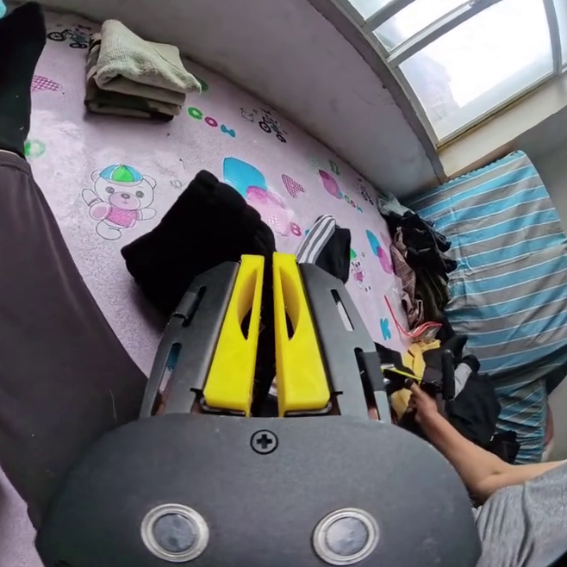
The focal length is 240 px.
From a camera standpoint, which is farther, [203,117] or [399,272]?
[399,272]

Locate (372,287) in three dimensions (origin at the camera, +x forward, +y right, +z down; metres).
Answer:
(1.072, 0.407, 0.022)

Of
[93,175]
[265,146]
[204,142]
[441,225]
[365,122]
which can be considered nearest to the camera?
[93,175]

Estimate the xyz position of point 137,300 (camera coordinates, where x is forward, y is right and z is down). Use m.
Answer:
(0.359, -0.243, 0.033)

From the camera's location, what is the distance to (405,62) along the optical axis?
98.7 centimetres

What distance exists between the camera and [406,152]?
139.2cm

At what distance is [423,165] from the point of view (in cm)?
153.3

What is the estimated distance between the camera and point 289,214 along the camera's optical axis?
780 millimetres

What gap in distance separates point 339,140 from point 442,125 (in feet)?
3.693

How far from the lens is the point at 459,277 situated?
1.455 m

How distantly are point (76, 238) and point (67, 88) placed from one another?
0.432 metres

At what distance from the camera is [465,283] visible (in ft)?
4.664

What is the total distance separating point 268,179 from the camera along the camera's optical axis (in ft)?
2.510

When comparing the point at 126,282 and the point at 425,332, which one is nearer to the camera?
the point at 126,282

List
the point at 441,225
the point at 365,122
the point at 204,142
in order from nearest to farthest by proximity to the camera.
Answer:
1. the point at 204,142
2. the point at 365,122
3. the point at 441,225

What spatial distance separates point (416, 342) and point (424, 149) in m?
1.260

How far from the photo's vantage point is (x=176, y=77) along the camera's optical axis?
40.8 centimetres

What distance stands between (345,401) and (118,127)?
650 mm

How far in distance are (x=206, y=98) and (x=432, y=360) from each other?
1.517 metres

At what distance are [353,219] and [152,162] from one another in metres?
0.982

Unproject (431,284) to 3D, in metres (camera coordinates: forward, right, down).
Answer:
(1.262, 0.851, 0.023)

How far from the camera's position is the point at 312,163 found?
107.1 centimetres

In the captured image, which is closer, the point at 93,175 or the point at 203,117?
the point at 93,175
